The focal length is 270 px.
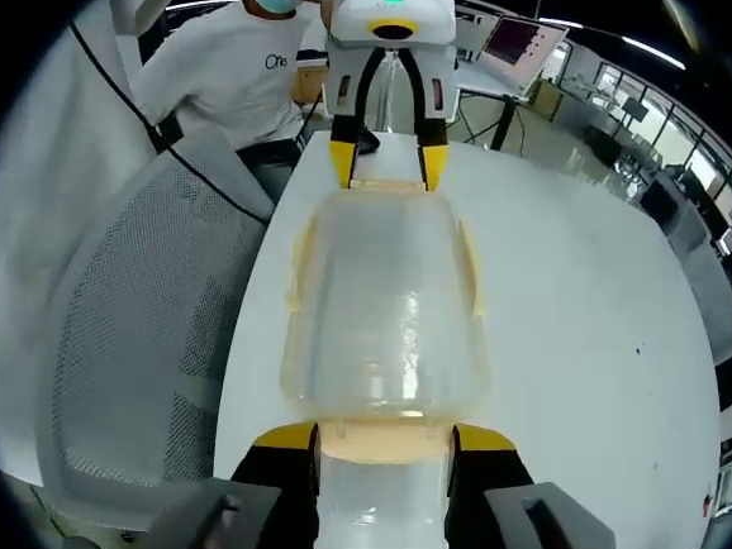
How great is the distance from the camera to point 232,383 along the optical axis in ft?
0.76

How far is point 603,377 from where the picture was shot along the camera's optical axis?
23.3cm

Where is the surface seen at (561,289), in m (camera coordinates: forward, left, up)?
(0.314, -0.285, -0.016)

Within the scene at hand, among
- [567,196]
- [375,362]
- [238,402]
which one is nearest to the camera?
[375,362]

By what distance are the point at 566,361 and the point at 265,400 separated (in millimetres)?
351

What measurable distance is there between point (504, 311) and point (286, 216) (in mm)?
318

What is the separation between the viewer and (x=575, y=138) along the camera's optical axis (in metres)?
3.05

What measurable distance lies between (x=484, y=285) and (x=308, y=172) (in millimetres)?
336

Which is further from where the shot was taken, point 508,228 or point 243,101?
point 243,101

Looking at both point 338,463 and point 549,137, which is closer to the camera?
point 338,463

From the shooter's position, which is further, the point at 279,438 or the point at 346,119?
the point at 346,119

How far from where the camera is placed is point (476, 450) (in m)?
0.07

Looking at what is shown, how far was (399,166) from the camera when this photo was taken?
0.45m

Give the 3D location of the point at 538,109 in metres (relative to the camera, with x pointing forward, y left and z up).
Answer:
(3.209, -2.875, 2.932)

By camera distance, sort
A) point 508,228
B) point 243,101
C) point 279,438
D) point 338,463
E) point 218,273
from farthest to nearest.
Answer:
point 243,101, point 508,228, point 218,273, point 338,463, point 279,438

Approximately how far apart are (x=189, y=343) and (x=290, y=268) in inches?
5.90

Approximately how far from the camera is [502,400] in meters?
0.23

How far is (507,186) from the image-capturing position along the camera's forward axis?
0.45m

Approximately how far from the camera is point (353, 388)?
16.1 cm

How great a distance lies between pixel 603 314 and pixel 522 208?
0.23 m

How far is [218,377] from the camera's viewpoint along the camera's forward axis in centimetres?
25.7

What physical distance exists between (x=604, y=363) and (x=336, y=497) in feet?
1.24

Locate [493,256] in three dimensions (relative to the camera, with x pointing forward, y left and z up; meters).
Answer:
(0.339, -0.175, 0.028)
